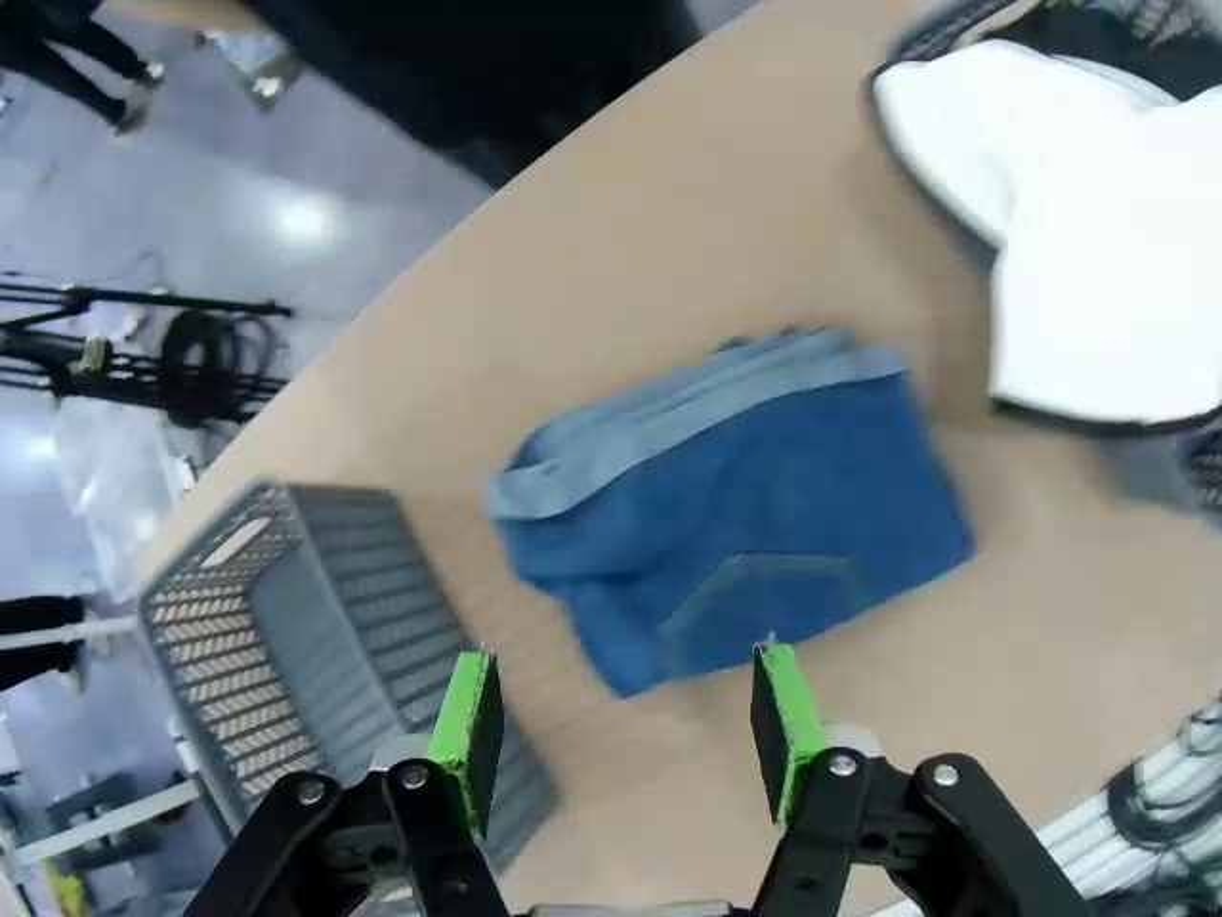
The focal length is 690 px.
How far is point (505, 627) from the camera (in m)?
0.487
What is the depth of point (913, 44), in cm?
28.7
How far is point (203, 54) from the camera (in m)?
1.874
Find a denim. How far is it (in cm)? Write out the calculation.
Location: (737, 509)
Endpoints: (542, 590), (925, 422)
Span in pixels = sqrt((925 - 542)^2 + (590 - 422)^2) = 418 px
Real span ≈ 25.3 cm
Distance = focal length * real span / span in pixels = 690 * 25.3 / 418 = 41.8 cm
